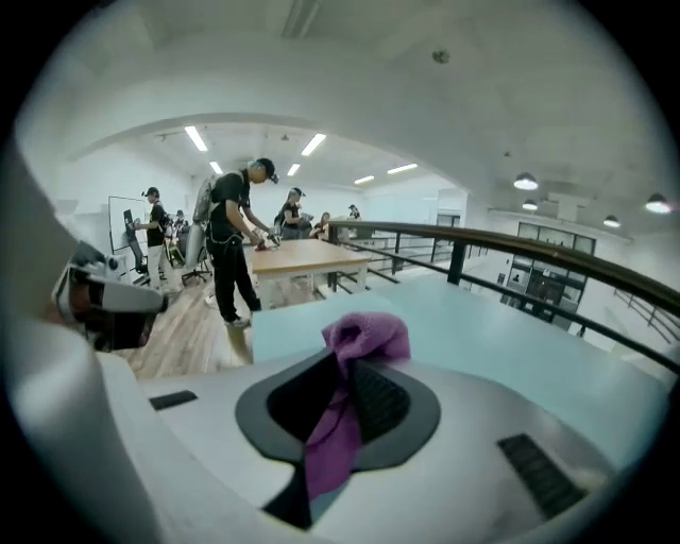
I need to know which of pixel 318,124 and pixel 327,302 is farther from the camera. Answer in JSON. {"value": "pixel 318,124"}
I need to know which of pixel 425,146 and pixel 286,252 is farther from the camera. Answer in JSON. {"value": "pixel 425,146"}
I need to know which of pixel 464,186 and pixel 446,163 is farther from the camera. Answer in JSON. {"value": "pixel 464,186"}
